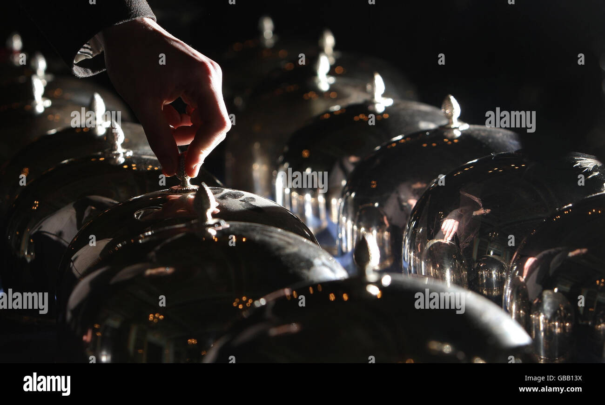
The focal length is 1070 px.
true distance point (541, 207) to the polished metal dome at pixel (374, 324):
28.3 centimetres
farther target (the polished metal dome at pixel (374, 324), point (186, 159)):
point (186, 159)
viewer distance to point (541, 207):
95.2 centimetres
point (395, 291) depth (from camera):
75.8 centimetres
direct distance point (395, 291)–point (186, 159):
34.3 centimetres
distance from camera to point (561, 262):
84.1 centimetres
